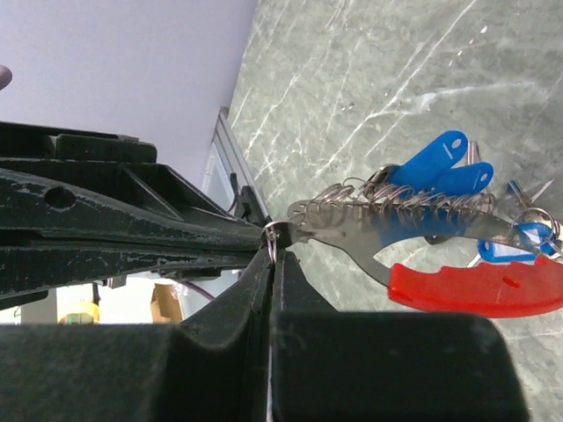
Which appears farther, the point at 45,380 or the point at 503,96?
the point at 503,96

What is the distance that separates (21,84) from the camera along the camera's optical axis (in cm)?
56.9

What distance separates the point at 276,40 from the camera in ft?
1.703

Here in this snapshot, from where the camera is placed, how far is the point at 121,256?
0.473ft

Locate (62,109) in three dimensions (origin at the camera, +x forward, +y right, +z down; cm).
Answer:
(61.6, -34.9, -16.2)

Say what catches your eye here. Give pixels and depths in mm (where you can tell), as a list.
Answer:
- keys [441,160]: 178 mm
- keyring [486,286]

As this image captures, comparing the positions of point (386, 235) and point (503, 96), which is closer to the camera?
point (386, 235)

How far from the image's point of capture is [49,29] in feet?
1.742

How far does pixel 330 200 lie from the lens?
0.165m

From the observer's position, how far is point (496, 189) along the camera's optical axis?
0.240m

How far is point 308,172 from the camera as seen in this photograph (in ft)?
1.476

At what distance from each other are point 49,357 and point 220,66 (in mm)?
679

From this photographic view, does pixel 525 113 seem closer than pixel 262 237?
No

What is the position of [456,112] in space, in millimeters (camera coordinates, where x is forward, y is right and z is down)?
(267, 125, -70)

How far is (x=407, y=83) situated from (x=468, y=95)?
0.201 ft

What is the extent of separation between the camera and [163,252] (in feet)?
0.484

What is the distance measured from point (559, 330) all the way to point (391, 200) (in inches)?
5.27

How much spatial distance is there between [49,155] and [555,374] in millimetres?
283
